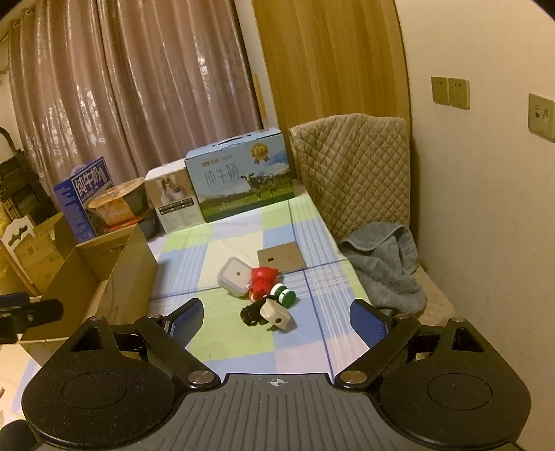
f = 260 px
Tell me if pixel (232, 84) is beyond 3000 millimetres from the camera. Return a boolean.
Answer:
False
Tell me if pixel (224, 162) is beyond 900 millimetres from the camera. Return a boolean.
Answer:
False
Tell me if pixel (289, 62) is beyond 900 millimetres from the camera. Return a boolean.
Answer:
False
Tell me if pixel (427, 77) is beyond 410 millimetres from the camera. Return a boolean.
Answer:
True
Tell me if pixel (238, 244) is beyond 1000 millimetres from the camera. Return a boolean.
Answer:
False
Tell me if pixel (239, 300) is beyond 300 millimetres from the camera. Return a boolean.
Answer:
True
